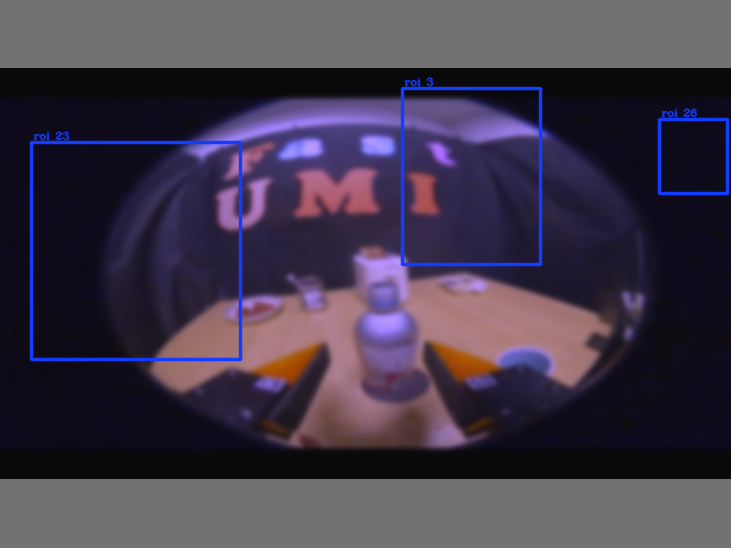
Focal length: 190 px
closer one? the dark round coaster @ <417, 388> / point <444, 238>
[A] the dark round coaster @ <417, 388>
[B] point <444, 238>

[A]

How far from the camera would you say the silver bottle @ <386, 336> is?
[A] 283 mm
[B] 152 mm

[B]

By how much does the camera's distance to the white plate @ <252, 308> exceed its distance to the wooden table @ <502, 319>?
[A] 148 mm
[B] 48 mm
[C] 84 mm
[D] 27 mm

[A]

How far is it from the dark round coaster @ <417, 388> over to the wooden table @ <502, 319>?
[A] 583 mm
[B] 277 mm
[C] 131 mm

[B]

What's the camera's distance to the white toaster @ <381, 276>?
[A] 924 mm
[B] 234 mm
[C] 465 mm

[C]

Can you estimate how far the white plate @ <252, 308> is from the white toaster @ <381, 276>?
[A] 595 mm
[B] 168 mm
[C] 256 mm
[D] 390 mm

[D]

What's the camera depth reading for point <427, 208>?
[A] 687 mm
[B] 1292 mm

[A]

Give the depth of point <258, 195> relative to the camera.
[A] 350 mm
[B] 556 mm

[B]

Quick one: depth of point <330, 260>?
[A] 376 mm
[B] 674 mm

[B]

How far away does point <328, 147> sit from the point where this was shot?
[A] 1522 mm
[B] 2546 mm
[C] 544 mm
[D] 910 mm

[C]

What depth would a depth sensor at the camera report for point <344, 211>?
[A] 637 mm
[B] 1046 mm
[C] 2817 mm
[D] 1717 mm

[A]

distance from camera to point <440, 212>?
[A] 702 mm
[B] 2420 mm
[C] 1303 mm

[A]

